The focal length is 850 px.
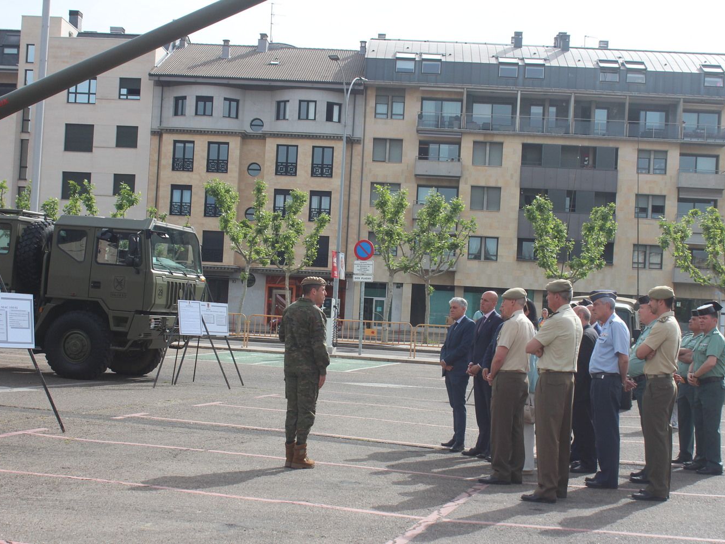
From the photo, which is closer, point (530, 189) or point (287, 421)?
point (287, 421)

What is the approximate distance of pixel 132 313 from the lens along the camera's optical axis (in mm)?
15478

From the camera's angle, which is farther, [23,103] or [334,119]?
[334,119]

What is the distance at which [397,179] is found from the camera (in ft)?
169

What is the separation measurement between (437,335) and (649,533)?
26474mm

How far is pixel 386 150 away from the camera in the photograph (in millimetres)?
51713

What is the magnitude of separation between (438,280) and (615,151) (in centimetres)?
1318

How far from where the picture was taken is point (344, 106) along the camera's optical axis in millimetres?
51317

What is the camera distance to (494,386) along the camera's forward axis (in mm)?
8268

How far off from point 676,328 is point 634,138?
150ft

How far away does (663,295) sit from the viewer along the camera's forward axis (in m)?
8.06

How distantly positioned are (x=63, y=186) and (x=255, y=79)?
13.7 meters

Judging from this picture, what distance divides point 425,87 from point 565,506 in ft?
151

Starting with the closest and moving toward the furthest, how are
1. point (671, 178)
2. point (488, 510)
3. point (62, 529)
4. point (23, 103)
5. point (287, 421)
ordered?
point (23, 103)
point (62, 529)
point (488, 510)
point (287, 421)
point (671, 178)

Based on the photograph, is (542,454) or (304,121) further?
(304,121)

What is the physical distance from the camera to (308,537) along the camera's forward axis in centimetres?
567

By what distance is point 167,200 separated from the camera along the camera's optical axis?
51.5 m

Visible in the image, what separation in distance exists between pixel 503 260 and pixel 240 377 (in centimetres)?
3686

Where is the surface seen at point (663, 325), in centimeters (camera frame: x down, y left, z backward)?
(50, -282, -798)

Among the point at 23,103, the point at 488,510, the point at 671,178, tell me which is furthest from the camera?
the point at 671,178

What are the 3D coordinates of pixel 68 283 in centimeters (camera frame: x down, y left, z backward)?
(21, 538, -1561)

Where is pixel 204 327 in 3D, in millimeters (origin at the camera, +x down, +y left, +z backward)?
(1025, 2929, -15848)

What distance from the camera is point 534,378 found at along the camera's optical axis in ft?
30.2
